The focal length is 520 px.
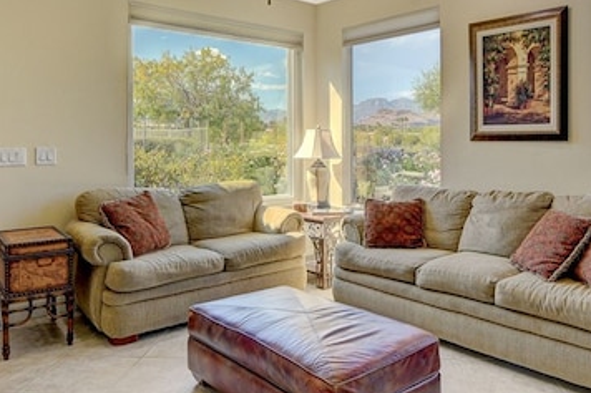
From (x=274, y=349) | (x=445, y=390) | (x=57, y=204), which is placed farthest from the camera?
(x=57, y=204)

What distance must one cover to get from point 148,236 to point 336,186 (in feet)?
7.11

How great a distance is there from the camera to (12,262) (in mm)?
3250

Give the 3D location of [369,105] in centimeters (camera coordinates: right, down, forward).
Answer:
(74, -91, 500)

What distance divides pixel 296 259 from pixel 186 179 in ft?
4.11

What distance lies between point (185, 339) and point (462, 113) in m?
2.67

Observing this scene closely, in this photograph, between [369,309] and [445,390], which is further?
[369,309]

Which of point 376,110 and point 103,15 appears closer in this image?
point 103,15

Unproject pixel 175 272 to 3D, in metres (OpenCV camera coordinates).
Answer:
(-0.77, 0.48, 3.56)

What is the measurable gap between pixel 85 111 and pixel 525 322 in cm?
339

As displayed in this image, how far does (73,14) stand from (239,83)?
160 cm

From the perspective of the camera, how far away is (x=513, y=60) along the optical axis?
3670 mm

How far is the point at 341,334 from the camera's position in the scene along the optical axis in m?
2.35

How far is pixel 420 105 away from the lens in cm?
453

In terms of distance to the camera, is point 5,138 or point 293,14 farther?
point 293,14

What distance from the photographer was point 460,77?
160 inches

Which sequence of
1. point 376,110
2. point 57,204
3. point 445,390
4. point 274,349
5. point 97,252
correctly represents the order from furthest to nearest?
point 376,110, point 57,204, point 97,252, point 445,390, point 274,349

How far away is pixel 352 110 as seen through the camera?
16.9ft

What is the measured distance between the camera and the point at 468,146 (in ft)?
13.3

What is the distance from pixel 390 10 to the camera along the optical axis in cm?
456

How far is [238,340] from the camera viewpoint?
8.19 ft

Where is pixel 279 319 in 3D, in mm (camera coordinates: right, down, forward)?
(-63, 571, 2552)

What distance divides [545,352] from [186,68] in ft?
11.9
